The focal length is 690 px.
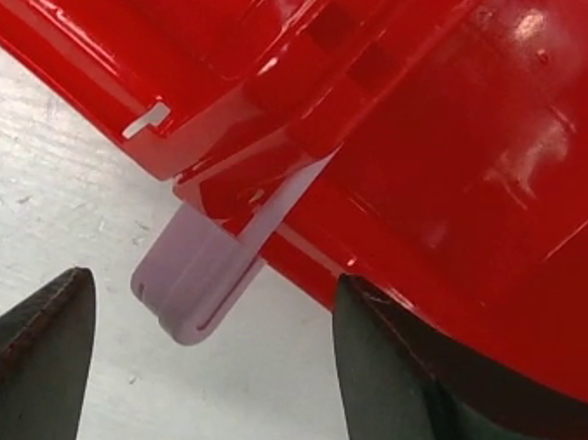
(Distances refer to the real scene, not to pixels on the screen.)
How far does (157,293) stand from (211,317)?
0.013 meters

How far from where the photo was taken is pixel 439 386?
0.282ft

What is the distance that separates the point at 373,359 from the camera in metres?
0.110

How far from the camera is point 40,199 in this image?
203 millimetres

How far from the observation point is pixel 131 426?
0.780 ft

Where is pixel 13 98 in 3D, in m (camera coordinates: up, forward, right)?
(0.035, 0.191, -0.082)

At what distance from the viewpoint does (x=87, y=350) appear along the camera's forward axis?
0.137m

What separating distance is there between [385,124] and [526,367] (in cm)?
7.7

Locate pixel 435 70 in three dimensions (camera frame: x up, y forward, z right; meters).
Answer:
(0.042, 0.196, 0.039)

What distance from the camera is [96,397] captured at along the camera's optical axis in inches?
9.14

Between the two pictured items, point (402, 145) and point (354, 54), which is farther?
point (402, 145)

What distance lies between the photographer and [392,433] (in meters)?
0.099

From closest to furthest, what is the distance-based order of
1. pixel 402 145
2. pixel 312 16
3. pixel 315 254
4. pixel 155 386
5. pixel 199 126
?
pixel 312 16 → pixel 199 126 → pixel 315 254 → pixel 402 145 → pixel 155 386

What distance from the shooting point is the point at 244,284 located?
158 mm

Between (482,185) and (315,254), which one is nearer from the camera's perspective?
(315,254)

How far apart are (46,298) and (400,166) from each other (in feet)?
0.392

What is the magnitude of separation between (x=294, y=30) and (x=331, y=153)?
2.3 cm

